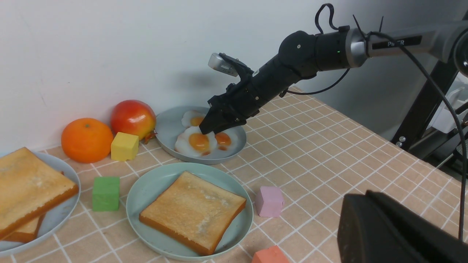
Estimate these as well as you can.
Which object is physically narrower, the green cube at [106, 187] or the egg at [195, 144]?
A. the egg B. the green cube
B. the green cube
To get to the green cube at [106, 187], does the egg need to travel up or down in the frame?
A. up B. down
B. down
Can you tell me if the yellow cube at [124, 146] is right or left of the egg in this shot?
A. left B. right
A. left
